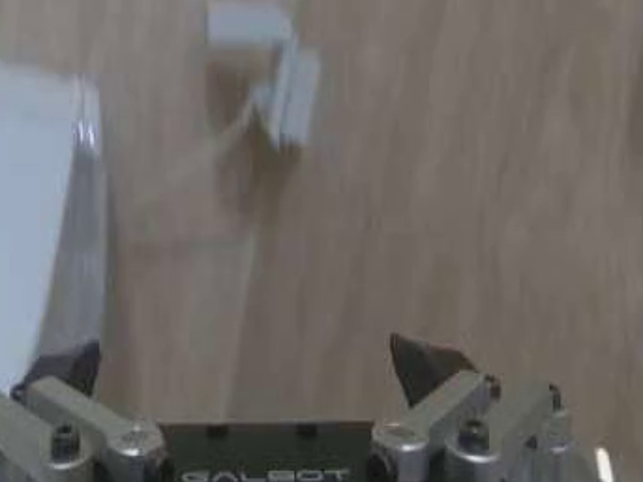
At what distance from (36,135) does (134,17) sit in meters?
0.30

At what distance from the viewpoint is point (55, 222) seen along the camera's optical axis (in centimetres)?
47.8

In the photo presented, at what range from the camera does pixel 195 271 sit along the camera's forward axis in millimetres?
903

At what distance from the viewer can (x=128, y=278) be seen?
34.03 inches

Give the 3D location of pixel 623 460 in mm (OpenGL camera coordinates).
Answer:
(156, -85, -353)

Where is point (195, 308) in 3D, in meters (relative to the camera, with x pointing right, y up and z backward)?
(-0.191, -0.077, -0.914)

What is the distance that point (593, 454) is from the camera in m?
0.37

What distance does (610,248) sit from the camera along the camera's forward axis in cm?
37.5

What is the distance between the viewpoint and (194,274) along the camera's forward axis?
903 millimetres

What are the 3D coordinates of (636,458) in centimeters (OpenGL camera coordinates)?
(15.9, -8.3, -34.6)

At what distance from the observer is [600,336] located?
1.225 feet

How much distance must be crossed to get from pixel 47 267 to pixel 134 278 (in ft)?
1.38

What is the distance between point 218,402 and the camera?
95.0cm

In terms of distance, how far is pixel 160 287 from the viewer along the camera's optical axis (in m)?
0.89

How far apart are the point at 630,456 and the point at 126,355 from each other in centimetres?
69.8
